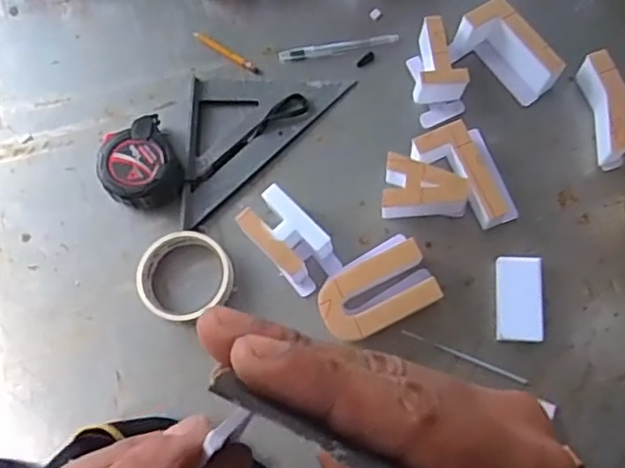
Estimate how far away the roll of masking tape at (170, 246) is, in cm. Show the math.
Edge pixels: (135, 276), (234, 276)
Physical span across the view ≈ 10.0 cm
Apparent span = 234 - 135 = 99 px
Focal length ≈ 640 px
Distance from the camera = focal length * physical span / apparent span = 640 * 10.0 / 99 = 64.6 cm
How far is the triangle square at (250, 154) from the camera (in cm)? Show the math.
Edge pixels: (183, 230), (348, 81)
Physical span across the view ≈ 24.1 cm
Apparent span = sqrt((348 - 183)^2 + (230 - 81)^2) = 222 px
Distance from the camera = focal length * physical span / apparent span = 640 * 24.1 / 222 = 69.5 cm
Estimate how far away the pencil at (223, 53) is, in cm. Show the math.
Edge pixels: (194, 32), (260, 73)
Physical span across the view ≈ 8.9 cm
Apparent span = sqrt((260 - 194)^2 + (73 - 32)^2) = 78 px
Distance from the camera = focal length * physical span / apparent span = 640 * 8.9 / 78 = 73.0 cm
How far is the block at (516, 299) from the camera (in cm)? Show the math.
Edge pixels: (519, 256), (520, 342)
Physical span across the view ≈ 8.6 cm
Apparent span = sqrt((520 - 519)^2 + (342 - 256)^2) = 86 px
Distance from the camera = focal length * physical span / apparent span = 640 * 8.6 / 86 = 64.0 cm
